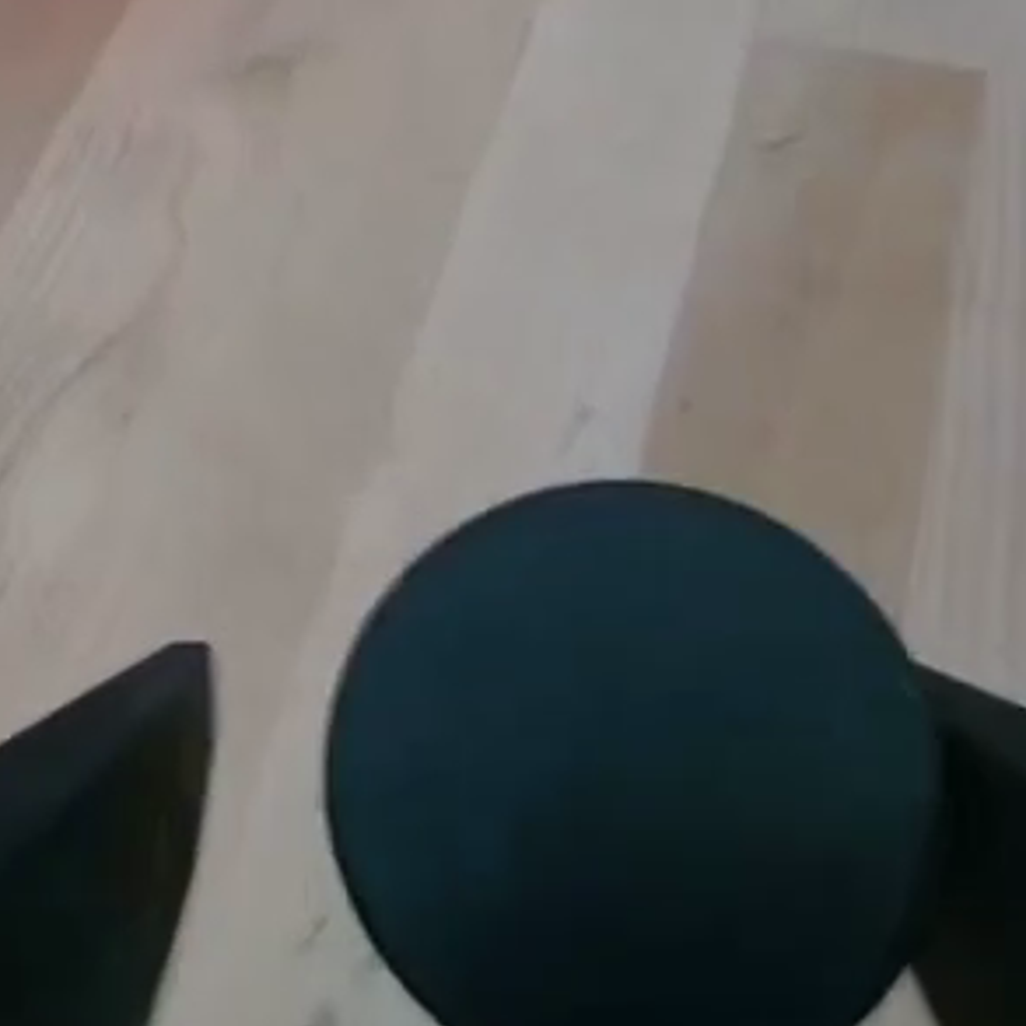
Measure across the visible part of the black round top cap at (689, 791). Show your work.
Real span ≈ 4.3 cm
Edges: (327, 791), (936, 791)
Apparent span = 936 - 327 = 609 px
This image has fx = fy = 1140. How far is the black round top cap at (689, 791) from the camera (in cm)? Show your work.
Depth = focal length * real span / apparent span = 1140 * 4.3 / 609 = 8.0 cm
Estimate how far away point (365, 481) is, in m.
0.21
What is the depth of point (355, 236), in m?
0.23
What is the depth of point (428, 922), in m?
0.08
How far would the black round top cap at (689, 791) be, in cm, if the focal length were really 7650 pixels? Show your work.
Depth = focal length * real span / apparent span = 7650 * 4.3 / 609 = 54.0 cm
